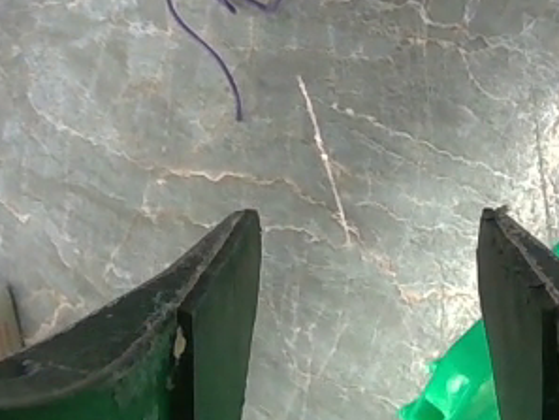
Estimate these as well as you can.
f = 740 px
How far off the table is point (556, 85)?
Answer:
roughly 0 mm
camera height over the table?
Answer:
roughly 230 mm
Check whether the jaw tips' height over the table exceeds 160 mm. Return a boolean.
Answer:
false
